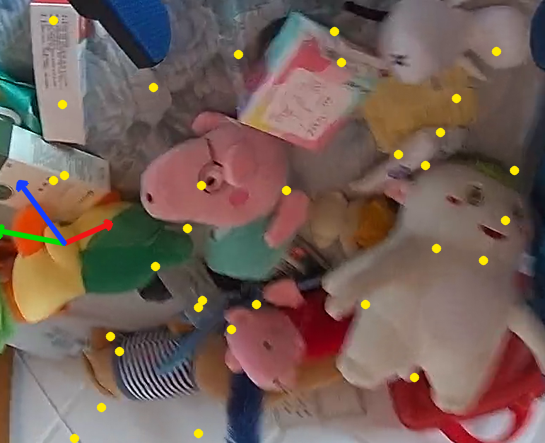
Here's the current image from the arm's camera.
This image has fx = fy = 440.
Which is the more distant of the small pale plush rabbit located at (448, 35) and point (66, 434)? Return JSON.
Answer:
{"result": "point (66, 434)"}
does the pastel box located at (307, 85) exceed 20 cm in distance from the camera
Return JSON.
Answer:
{"result": true}
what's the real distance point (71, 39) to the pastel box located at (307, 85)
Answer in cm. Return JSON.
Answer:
{"result_cm": 17.8}
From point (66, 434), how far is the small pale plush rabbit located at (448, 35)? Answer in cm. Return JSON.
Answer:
{"result_cm": 107.7}
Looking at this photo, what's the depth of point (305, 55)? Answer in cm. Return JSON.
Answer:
{"result_cm": 26.0}
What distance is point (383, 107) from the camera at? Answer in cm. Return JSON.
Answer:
{"result_cm": 36.4}
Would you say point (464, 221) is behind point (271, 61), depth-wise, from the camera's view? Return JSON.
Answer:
{"result": true}
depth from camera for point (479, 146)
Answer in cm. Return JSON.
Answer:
{"result_cm": 41.3}
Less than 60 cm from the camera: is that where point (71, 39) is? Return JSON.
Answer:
{"result": true}
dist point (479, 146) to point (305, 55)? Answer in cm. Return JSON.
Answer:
{"result_cm": 25.1}
